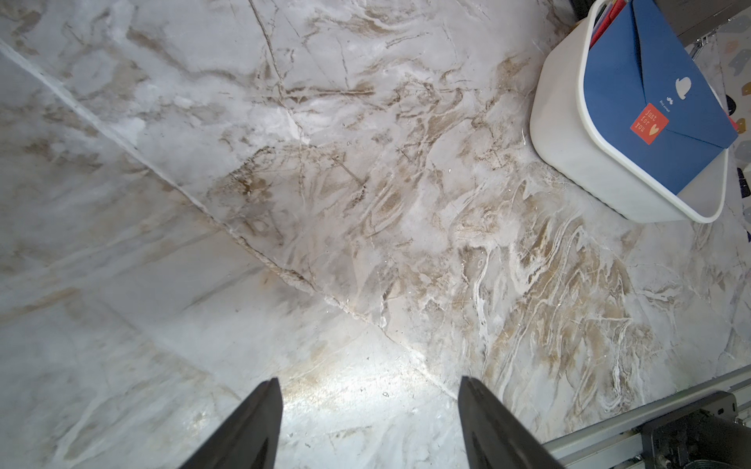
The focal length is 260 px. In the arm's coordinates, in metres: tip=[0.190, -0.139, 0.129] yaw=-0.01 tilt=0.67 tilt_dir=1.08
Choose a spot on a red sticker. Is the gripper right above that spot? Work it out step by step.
Red sticker: pixel (649, 123)
Spot straight below the gripper: (318, 329)
Offset right in the image ~ 0.335 m
Offset up in the image ~ 0.188 m
Image right, in the arm's axes = (cos(yaw), sin(yaw)) = (cos(-0.01), sin(-0.01)) = (1.000, -0.010)
Image up, in the arm's axes = (-sin(yaw), cos(yaw)) = (0.010, 1.000)
Move = offset right * image right + offset up * image up = 0.335 * (1.000, -0.010) + 0.188 * (0.010, 1.000) = (0.337, 0.185) m
Goal = tip + move = (0.190, -0.139) + (0.337, 0.185) = (0.527, 0.046) m
Distance to move = sqrt(0.337**2 + 0.185**2) = 0.384 m
Lined up (within 0.02 m)? 0.384 >= 0.02, so no
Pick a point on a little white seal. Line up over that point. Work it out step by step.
Little white seal: pixel (683, 87)
Spot straight below the gripper: (318, 329)
Offset right in the image ~ 0.366 m
Offset up in the image ~ 0.223 m
Image right, in the arm's axes = (cos(yaw), sin(yaw)) = (cos(-0.01), sin(-0.01)) = (1.000, -0.010)
Image up, in the arm's axes = (-sin(yaw), cos(yaw)) = (0.010, 1.000)
Move = offset right * image right + offset up * image up = 0.366 * (1.000, -0.010) + 0.223 * (0.010, 1.000) = (0.368, 0.219) m
Goal = tip + move = (0.190, -0.139) + (0.368, 0.219) = (0.558, 0.080) m
Distance to move = sqrt(0.368**2 + 0.219**2) = 0.428 m
Lined up to begin with (within 0.02 m)? 0.428 >= 0.02, so no
